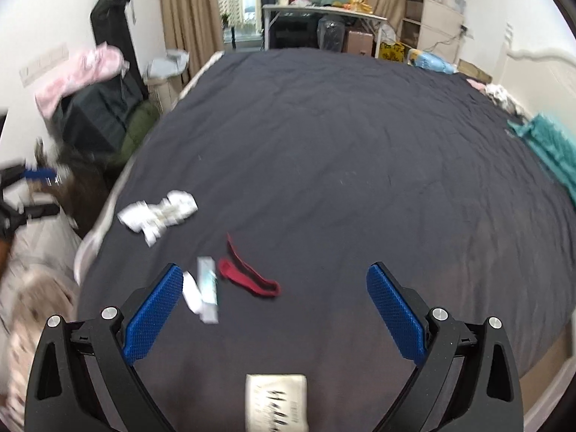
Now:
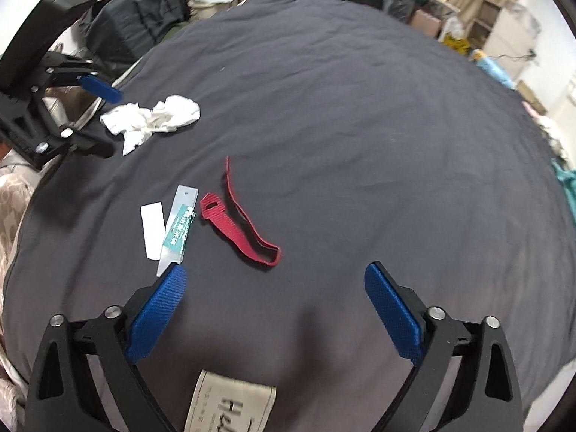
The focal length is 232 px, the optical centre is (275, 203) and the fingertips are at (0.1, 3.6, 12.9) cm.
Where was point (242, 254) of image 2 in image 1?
[254, 293]
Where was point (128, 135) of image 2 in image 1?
[146, 229]
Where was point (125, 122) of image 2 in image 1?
[140, 219]
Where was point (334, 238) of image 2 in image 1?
[313, 268]
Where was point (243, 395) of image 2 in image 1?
[282, 385]
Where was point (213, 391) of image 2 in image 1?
[259, 387]
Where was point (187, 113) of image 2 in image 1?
[187, 205]
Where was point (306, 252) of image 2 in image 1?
[296, 282]
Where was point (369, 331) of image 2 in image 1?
[355, 332]
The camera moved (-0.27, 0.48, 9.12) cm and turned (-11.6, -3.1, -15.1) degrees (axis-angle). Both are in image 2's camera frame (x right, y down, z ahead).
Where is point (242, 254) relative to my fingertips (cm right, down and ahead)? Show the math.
Match in image 1: (254, 293)
Lens distortion: too large to triangulate
Estimated depth: about 17.2 cm
Right of the camera = (x - centre x) * depth / focal length = (242 - 275) * 17.2 / 232 = -2.4 cm
Down from the camera = (y - centre y) * depth / focal length = (254 - 203) * 17.2 / 232 = 3.8 cm
Offset = (right, down, depth) - fingertips = (-2.4, 3.8, 17.2) - (0.1, 3.6, 12.9) = (-2.5, 0.2, 4.3) cm
Would the fingertips close on that exact spot? no
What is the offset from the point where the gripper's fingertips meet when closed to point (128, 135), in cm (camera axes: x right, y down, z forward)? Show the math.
Match in image 1: (146, 229)
Lens distortion: too large to triangulate
Estimated depth: about 20.7 cm
Right of the camera: about -16.0 cm
Down from the camera: about -7.4 cm
Offset = (right, down, depth) - fingertips = (-16.0, -7.4, 20.7) - (0.1, 3.6, 12.9) = (-16.1, -11.0, 7.8) cm
Would the fingertips close on that exact spot? no
